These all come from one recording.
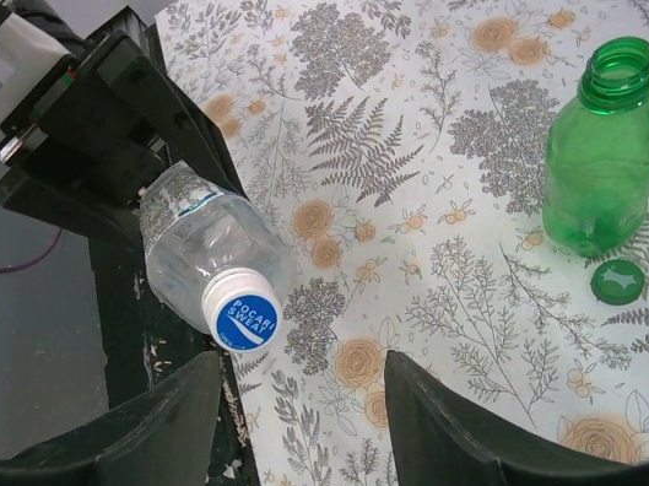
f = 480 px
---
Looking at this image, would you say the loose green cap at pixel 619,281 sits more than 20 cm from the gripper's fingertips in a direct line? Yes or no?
Yes
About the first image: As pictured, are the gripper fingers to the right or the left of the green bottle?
Left
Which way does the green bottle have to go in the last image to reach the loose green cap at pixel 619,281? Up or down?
Down
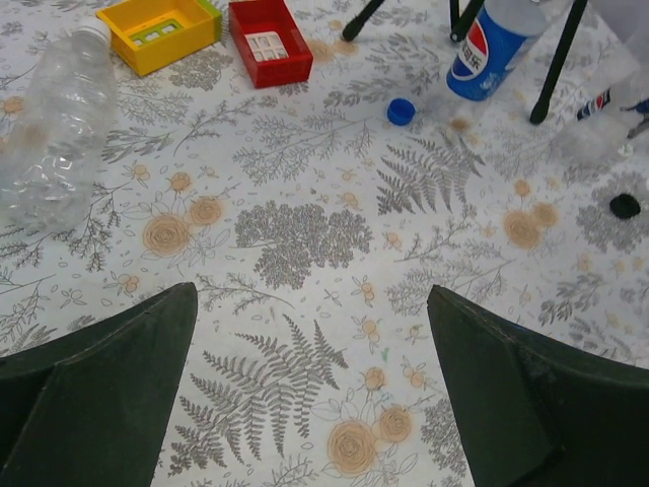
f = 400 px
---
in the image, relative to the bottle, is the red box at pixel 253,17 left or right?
Right
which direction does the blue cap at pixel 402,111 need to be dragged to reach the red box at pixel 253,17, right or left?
Left
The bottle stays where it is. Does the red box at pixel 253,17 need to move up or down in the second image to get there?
Down
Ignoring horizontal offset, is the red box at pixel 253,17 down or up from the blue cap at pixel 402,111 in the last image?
Up
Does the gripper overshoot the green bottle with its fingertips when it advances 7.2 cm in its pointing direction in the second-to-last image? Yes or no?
No
